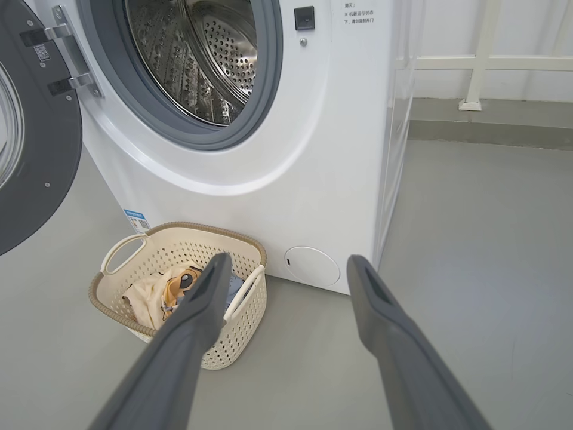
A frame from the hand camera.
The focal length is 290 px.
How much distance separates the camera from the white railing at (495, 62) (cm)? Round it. about 92 cm
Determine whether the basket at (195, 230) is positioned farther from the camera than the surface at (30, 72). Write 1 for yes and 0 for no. 1
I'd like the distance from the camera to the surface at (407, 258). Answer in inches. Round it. about 25 in
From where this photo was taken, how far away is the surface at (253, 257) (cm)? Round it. about 55 cm
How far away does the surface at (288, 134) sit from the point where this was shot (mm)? about 406 mm
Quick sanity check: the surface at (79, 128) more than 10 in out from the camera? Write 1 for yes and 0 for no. 1
